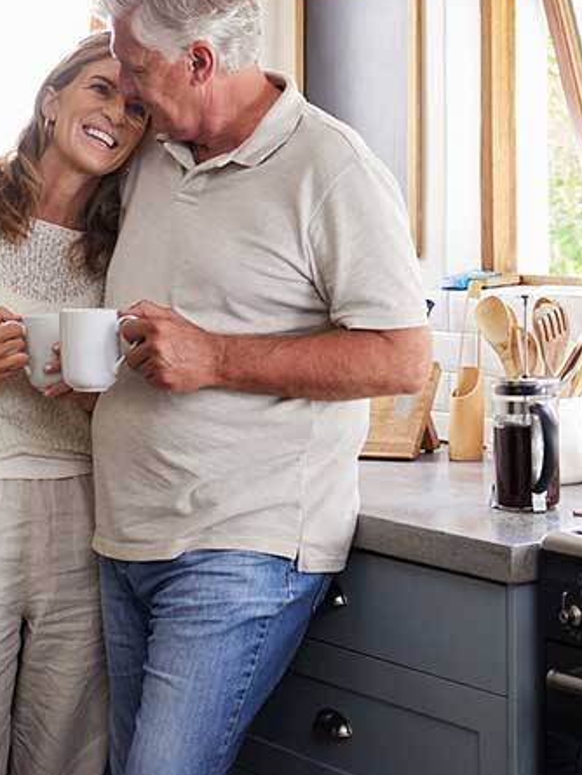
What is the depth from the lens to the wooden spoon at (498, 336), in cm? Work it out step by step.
Opposite edges: (491, 294), (514, 378)
Actual span across the line of sight ≈ 15.2 cm
Apparent span = √((514 - 491)² + (378 - 294)²) = 87 px
Focal length ≈ 1870 px
Distance = focal length · actual span / apparent span = 1870 · 15.2 / 87 = 326.7 cm
